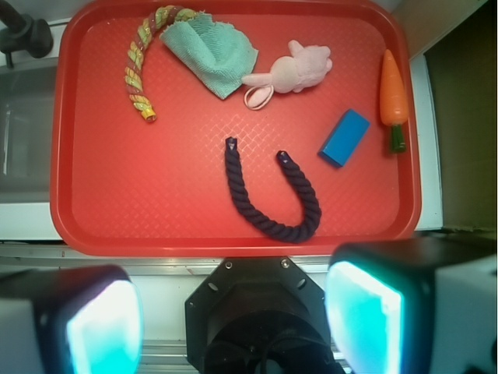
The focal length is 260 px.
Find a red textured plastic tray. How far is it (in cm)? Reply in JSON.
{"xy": [117, 195], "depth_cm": 28.5}
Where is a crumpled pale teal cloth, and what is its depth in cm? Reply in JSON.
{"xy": [214, 48], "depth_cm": 26.9}
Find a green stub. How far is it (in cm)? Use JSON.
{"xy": [398, 140], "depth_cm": 26.9}
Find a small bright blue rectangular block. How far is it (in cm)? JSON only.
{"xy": [345, 137], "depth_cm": 27.7}
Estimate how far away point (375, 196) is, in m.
0.290
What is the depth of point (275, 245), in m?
0.273
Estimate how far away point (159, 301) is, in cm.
28.0
